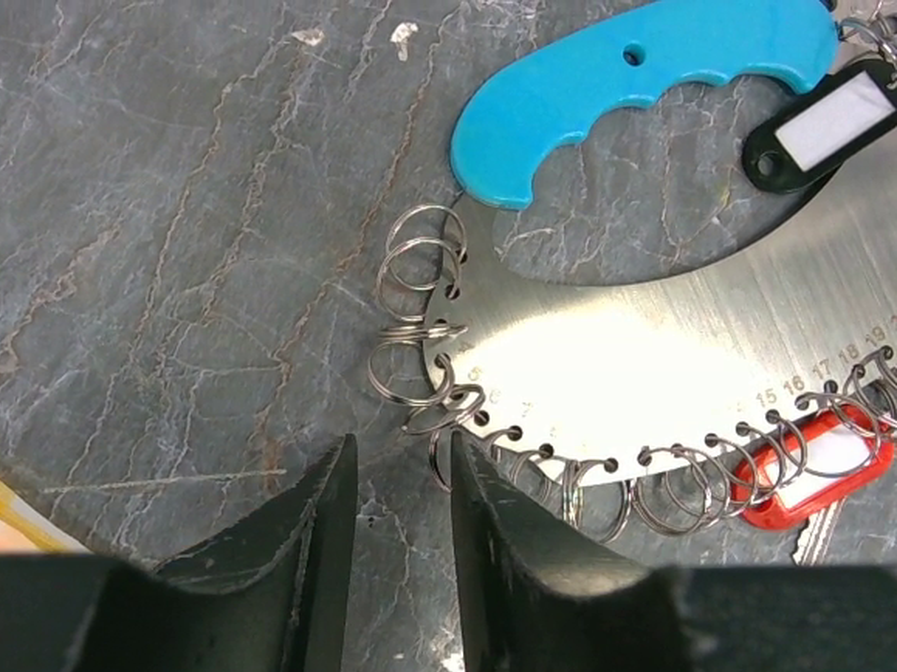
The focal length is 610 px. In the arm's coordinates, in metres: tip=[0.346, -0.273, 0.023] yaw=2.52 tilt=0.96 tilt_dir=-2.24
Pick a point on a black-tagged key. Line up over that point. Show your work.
Black-tagged key: at (832, 123)
Spot straight below the gripper: (401, 447)
Gap right in the picture ≈ 0.123 m
Gap up in the picture ≈ 0.091 m
Picture right, in the arm's axes = (cos(yaw), sin(yaw)) = (cos(2.52), sin(2.52)) = (-0.813, 0.582)
Picture up, in the arm's axes = (-sin(yaw), cos(yaw)) = (-0.582, -0.813)
Move = gap right × picture right + gap up × picture up = 0.123 × (-0.813, 0.582) + 0.091 × (-0.582, -0.813) = (-0.153, -0.002) m
Target = tip + move = (0.346, -0.273) + (-0.153, -0.002) = (0.193, -0.275) m
Length of the move = √((-0.153)² + (-0.002)²) = 0.153 m
Lined up before moving (within 0.02 m)? 0.153 ≥ 0.02, so no
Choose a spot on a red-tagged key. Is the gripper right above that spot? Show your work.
Red-tagged key: at (837, 449)
Spot straight below the gripper: (401, 447)
Gap right in the picture ≈ 0.122 m
Gap up in the picture ≈ -0.002 m
Picture right, in the arm's axes = (cos(yaw), sin(yaw)) = (cos(2.52), sin(2.52)) = (-0.813, 0.582)
Picture up, in the arm's axes = (-sin(yaw), cos(yaw)) = (-0.582, -0.813)
Move = gap right × picture right + gap up × picture up = 0.122 × (-0.813, 0.582) + (-0.002) × (-0.582, -0.813) = (-0.098, 0.073) m
Target = tip + move = (0.346, -0.273) + (-0.098, 0.073) = (0.248, -0.200) m
Length of the move = √((-0.098)² + 0.073²) = 0.122 m
Lined up (within 0.02 m)? 0.122 ≥ 0.02, so no
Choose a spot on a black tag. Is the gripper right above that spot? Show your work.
Black tag: at (770, 166)
Spot straight below the gripper: (401, 447)
Gap right in the picture ≈ 0.106 m
Gap up in the picture ≈ 0.078 m
Picture right, in the arm's axes = (cos(yaw), sin(yaw)) = (cos(2.52), sin(2.52)) = (-0.813, 0.582)
Picture up, in the arm's axes = (-sin(yaw), cos(yaw)) = (-0.582, -0.813)
Move = gap right × picture right + gap up × picture up = 0.106 × (-0.813, 0.582) + 0.078 × (-0.582, -0.813) = (-0.132, -0.002) m
Target = tip + move = (0.346, -0.273) + (-0.132, -0.002) = (0.214, -0.275) m
Length of the move = √((-0.132)² + (-0.002)²) = 0.132 m
Lined up (within 0.02 m)? 0.132 ≥ 0.02, so no
